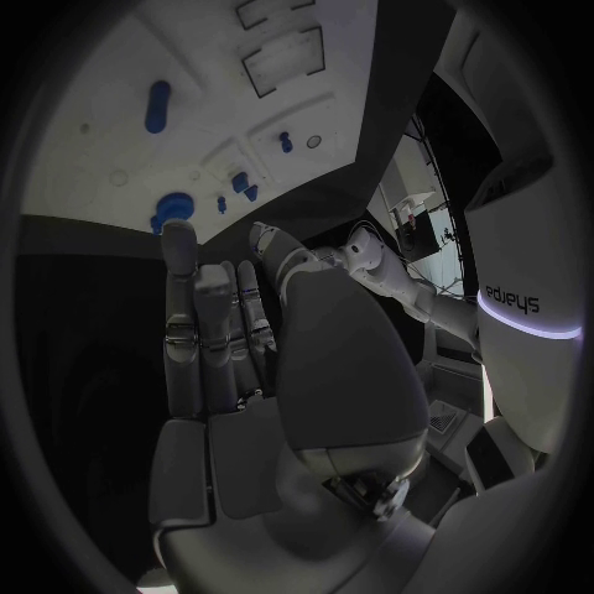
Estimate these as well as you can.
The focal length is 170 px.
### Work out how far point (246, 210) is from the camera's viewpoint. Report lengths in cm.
32.0cm

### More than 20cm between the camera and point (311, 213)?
yes

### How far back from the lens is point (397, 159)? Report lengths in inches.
43.2in

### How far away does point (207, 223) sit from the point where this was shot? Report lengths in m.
0.292m

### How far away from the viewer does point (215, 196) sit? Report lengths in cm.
23.3cm

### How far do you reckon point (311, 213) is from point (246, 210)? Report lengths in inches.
8.1in

